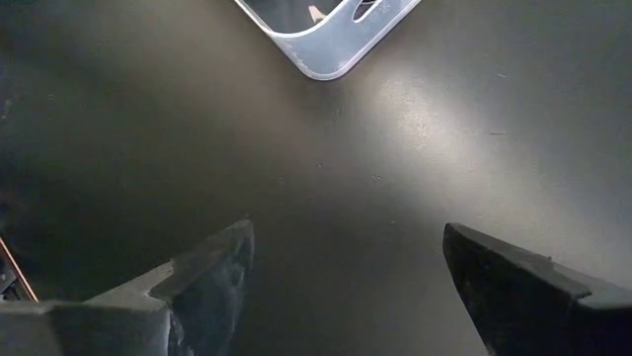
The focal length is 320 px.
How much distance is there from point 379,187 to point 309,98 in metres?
0.084

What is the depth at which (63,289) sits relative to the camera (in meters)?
0.278

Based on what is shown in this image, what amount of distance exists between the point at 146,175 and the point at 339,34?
197 mm

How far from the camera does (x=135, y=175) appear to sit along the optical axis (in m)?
0.270

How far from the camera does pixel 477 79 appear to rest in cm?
21.3

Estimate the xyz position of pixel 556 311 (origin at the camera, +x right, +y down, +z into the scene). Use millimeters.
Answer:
(46, 26, 62)

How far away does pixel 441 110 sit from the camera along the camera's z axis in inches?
8.55

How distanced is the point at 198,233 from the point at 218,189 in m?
0.039

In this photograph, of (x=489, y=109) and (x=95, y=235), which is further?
(x=95, y=235)

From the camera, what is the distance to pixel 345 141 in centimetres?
23.2

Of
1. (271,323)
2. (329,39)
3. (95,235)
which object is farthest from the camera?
(95,235)

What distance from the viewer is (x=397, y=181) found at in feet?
0.726

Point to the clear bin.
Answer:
(326, 54)

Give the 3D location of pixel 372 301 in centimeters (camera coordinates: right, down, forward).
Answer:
(3.6, 8.3, 22.0)

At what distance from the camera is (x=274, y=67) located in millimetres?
248

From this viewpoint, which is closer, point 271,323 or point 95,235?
point 271,323

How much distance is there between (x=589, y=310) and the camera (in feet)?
0.182

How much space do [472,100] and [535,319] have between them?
17.7 centimetres
